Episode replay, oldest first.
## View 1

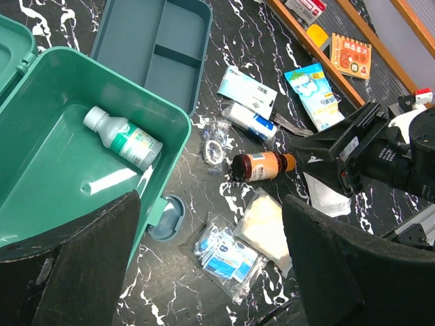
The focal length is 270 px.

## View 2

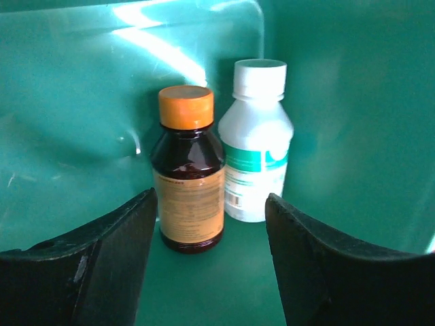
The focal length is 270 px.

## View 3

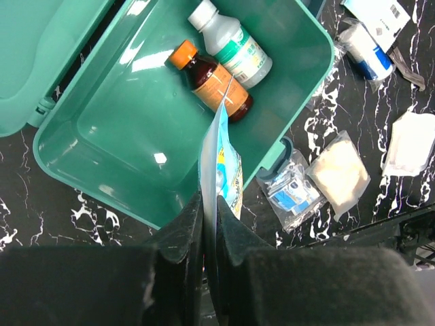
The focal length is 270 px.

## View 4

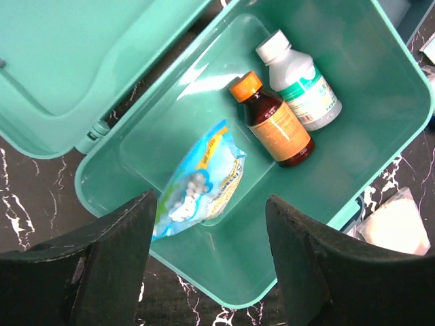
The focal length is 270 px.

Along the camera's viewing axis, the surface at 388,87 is 0.207m out.
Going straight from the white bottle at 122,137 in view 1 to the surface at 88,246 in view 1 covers 0.258m.
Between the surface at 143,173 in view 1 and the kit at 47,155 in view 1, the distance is 0.121m.
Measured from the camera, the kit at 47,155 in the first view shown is 0.335m away.
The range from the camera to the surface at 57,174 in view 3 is 0.188m.
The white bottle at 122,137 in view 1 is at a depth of 0.330m.
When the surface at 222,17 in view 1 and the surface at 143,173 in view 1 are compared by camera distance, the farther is the surface at 222,17 in view 1.
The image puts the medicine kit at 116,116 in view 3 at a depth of 0.300m.
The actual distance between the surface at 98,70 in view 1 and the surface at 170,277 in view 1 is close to 0.275m.
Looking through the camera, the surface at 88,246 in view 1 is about 0.089m away.
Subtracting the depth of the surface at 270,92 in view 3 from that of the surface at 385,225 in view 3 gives 0.211m.
